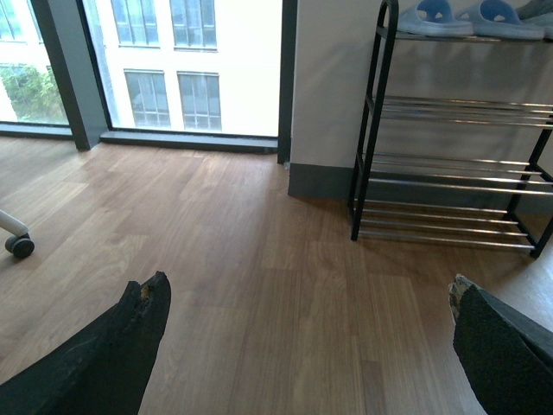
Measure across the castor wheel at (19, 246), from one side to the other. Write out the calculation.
Physical span ≈ 5.5 cm
Opposite edges: (19, 236), (20, 258)
Span in pixels = √((20 − 19)² + (258 − 236)²) = 22 px
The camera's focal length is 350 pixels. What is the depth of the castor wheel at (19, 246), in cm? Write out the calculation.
Depth = focal length × physical span / span in pixels = 350 × 5.5 / 22 = 87.5 cm
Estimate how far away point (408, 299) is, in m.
0.779
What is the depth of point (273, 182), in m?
1.268
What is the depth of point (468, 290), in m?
0.090
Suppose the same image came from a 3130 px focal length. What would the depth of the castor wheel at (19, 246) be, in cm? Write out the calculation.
Depth = focal length × physical span / span in pixels = 3130 × 5.5 / 22 = 782.5 cm
